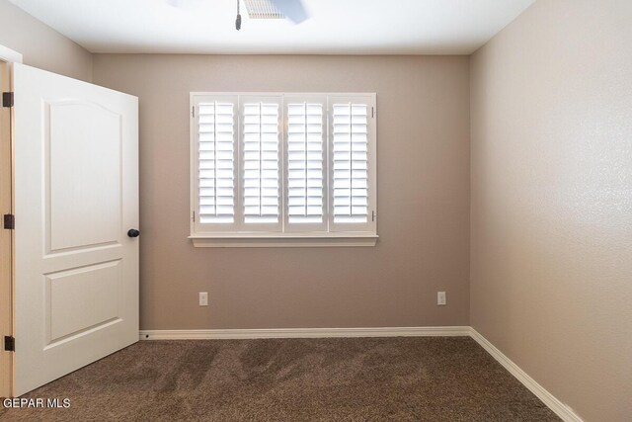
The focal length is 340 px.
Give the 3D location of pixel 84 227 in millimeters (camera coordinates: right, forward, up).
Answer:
(-1770, 2586, -128)

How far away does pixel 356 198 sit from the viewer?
3072 millimetres

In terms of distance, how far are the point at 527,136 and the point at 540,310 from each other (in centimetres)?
117

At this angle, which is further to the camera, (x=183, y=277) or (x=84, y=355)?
(x=183, y=277)

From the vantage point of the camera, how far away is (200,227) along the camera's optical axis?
3.06 metres

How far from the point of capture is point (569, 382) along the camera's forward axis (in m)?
1.98

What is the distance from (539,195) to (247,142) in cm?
228

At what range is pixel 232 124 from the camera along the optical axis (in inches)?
119

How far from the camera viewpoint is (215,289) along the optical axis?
10.2 feet

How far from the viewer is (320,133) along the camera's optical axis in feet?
9.95

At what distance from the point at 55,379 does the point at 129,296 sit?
0.73 meters

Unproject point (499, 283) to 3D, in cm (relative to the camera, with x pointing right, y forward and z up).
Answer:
(146, 270, -57)

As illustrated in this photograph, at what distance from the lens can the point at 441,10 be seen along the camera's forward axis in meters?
2.38

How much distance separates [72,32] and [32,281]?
1946 millimetres

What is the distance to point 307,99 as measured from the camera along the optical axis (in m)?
3.07

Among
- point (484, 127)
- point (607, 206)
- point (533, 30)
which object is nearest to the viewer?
point (607, 206)

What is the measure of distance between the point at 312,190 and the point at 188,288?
4.76 ft

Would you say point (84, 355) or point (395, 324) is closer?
point (84, 355)

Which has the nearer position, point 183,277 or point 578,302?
point 578,302

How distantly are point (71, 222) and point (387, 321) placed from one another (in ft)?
8.95

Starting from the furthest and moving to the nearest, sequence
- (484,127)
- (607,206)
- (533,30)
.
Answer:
(484,127), (533,30), (607,206)

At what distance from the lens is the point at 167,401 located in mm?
2174

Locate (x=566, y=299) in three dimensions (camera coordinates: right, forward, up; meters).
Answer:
(1.48, 2.00, -0.52)
